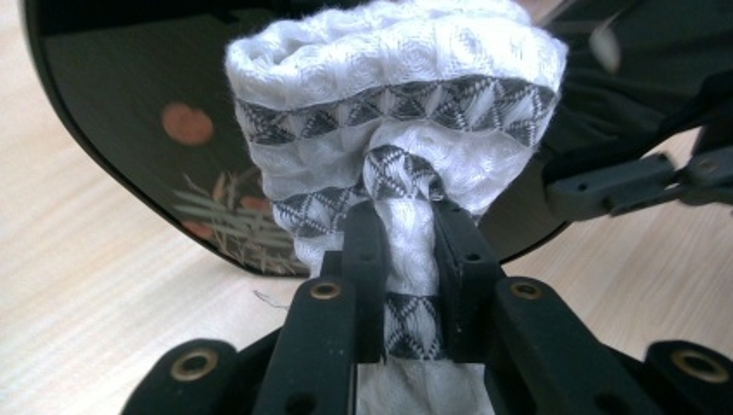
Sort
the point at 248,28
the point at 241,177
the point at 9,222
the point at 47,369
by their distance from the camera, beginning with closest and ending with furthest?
the point at 248,28 < the point at 241,177 < the point at 47,369 < the point at 9,222

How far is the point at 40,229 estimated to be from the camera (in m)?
0.20

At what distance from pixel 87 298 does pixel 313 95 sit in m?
0.19

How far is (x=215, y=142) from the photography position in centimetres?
12.3

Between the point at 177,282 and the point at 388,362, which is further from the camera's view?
the point at 177,282

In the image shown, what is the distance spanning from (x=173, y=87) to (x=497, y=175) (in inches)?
3.57

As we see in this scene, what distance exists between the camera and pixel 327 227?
9.5 centimetres

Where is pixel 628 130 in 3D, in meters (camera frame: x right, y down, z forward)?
(0.092, -0.027, 0.131)

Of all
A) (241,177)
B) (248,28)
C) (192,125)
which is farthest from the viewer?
(241,177)

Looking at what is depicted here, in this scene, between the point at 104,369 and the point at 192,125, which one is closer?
the point at 192,125

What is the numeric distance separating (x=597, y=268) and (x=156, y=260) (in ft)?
0.92

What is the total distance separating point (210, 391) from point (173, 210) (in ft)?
0.40

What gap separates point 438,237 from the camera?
0.08 meters

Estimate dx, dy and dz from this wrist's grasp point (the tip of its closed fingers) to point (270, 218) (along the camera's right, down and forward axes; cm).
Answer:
(-5.1, -0.3, 4.9)

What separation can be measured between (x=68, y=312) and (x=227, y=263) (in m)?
0.08

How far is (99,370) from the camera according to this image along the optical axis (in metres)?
0.18

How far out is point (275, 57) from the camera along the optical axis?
7.4 centimetres

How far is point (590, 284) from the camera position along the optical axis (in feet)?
0.82

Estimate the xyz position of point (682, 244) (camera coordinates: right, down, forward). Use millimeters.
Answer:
(233, 27, 275)

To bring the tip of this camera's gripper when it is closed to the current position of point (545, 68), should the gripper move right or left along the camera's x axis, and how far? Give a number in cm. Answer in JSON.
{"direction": "right", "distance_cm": 2.8}

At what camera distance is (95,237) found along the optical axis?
0.683 feet

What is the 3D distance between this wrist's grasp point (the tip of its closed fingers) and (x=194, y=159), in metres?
0.07

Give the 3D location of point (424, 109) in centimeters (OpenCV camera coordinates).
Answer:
(1.3, -2.1, 8.2)

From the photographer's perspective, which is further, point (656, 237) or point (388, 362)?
point (656, 237)

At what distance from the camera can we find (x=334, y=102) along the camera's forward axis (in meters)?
0.08

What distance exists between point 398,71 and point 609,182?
9.9 cm

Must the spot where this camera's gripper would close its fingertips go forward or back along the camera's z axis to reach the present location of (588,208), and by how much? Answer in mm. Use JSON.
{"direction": "forward", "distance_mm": 27}
